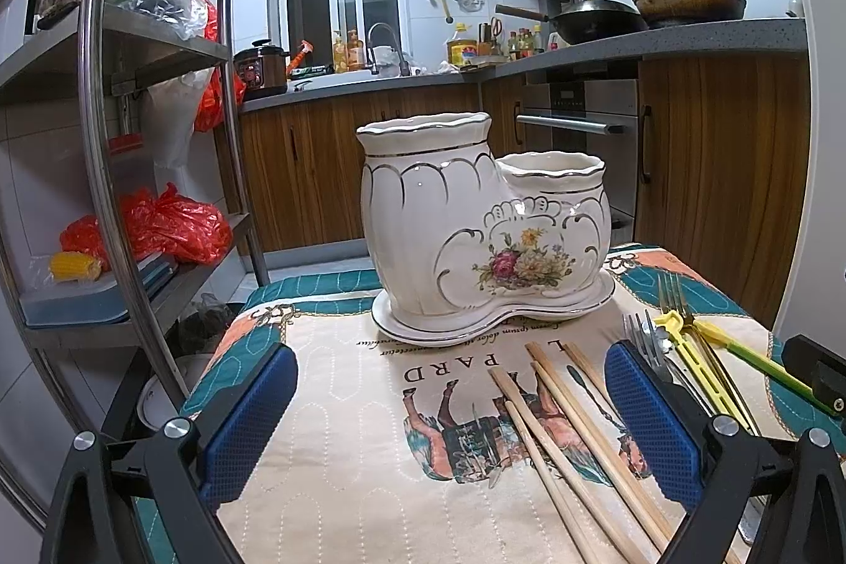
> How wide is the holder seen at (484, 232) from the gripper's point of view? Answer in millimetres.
161 mm.
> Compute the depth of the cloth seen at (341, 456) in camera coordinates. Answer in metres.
0.173 m.
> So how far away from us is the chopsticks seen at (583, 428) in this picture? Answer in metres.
0.179 m.
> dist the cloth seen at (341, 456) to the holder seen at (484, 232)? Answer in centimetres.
15.0 cm.
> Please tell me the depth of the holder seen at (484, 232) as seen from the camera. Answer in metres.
0.224 m.
